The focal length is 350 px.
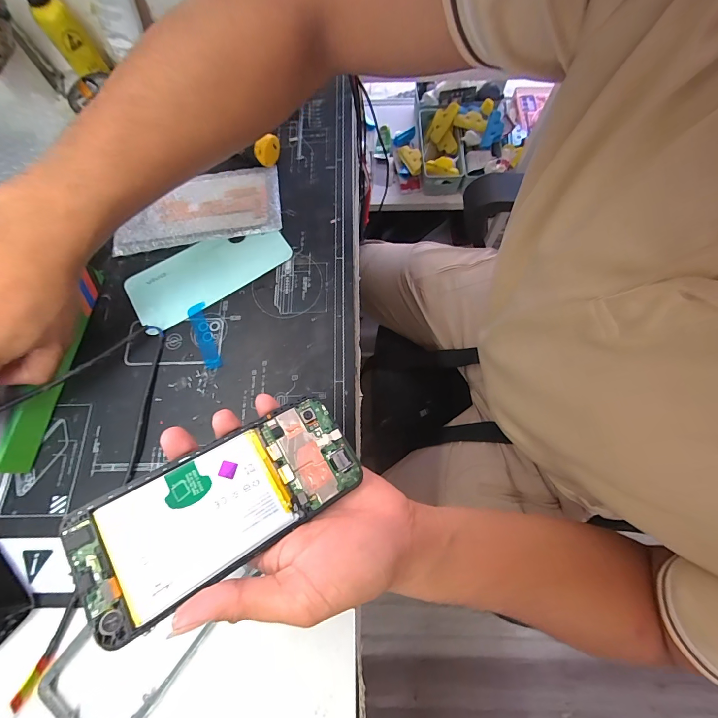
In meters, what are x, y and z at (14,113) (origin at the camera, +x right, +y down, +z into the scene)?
(-0.363, -0.259, 0.366)

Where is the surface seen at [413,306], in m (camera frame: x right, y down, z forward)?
(0.096, -0.092, 0.612)

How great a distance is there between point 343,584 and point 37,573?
0.855ft

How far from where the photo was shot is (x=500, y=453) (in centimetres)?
48.0

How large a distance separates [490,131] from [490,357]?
2.554 feet

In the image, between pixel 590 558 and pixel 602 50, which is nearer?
pixel 602 50

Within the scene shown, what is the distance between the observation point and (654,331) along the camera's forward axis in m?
0.19

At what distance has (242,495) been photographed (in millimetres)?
212

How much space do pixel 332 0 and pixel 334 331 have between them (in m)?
0.23

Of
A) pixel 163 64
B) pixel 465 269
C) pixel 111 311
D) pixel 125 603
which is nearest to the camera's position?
pixel 125 603

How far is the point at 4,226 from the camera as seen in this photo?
0.720ft

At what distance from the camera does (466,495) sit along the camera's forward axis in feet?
1.54

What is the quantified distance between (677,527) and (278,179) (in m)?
0.45

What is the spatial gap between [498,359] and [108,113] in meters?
0.39

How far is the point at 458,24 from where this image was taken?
20.3 cm

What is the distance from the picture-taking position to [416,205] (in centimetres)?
96.4

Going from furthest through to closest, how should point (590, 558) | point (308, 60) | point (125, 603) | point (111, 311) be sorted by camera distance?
point (111, 311) > point (590, 558) > point (308, 60) > point (125, 603)

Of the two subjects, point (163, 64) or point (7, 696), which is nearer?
point (163, 64)

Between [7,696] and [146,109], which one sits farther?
[7,696]

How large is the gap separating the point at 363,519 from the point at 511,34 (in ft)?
0.99

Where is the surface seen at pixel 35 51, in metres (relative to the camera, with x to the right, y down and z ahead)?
(-0.386, -0.368, 0.416)

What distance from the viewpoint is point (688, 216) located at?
168 millimetres

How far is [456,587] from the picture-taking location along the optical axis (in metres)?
0.23
